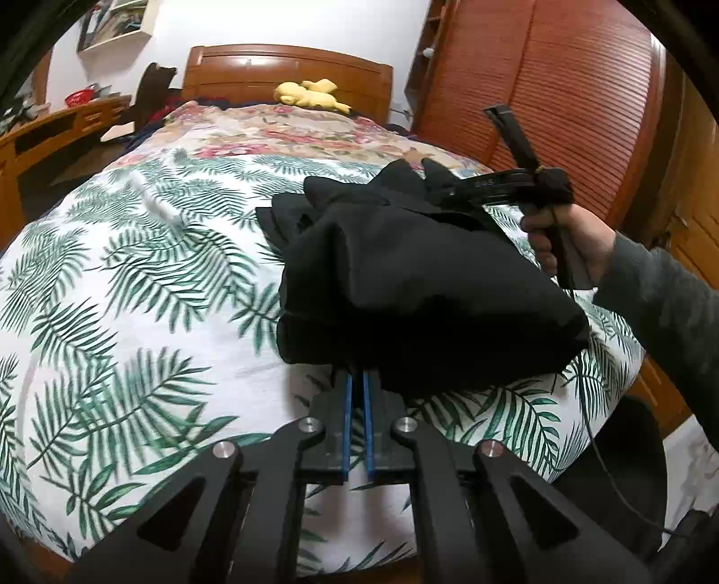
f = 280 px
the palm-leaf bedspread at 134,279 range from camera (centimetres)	18.8
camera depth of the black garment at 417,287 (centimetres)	12.5
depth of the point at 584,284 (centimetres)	23.0
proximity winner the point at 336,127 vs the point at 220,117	point at 220,117
